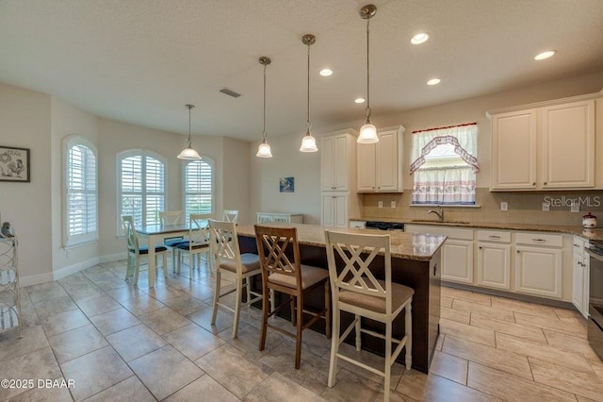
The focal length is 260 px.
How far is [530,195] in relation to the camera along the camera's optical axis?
3.51 m

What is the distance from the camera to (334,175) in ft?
14.9

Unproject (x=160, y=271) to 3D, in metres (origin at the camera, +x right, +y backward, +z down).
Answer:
(-2.45, -4.53, 1.22)

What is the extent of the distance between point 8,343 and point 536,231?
5.48 m

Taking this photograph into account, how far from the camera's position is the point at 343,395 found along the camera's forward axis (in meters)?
1.71

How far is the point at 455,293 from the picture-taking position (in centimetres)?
350

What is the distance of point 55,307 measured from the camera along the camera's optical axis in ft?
9.95

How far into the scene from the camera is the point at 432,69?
9.87ft

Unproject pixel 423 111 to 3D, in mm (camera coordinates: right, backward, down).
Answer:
(1987, -4234, -1450)

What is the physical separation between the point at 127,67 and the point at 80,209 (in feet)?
9.49

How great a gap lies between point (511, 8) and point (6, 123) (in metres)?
5.91

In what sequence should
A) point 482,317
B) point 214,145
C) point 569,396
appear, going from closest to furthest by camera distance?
point 569,396
point 482,317
point 214,145

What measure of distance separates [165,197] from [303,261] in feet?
14.9

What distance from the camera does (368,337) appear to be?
2182 millimetres

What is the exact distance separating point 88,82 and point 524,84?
573 cm

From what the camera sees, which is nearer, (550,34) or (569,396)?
(569,396)

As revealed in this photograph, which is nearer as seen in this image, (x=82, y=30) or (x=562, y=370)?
(x=562, y=370)

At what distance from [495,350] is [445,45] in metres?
2.81

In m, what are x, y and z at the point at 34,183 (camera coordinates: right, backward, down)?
(-3.87, -3.76, -0.25)

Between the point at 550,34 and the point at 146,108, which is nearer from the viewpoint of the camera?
the point at 550,34

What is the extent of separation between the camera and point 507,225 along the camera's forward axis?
11.2ft

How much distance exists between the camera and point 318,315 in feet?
7.05

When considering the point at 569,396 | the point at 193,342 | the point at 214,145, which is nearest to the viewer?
the point at 569,396
